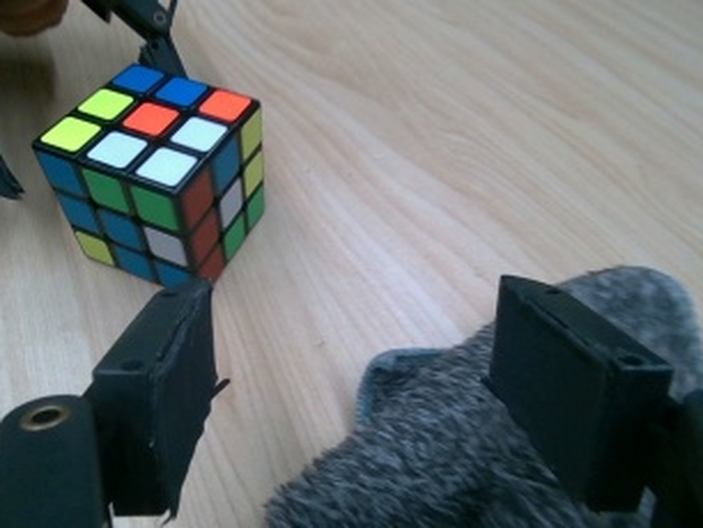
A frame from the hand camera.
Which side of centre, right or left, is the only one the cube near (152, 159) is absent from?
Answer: right
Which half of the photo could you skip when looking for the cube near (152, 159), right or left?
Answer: right
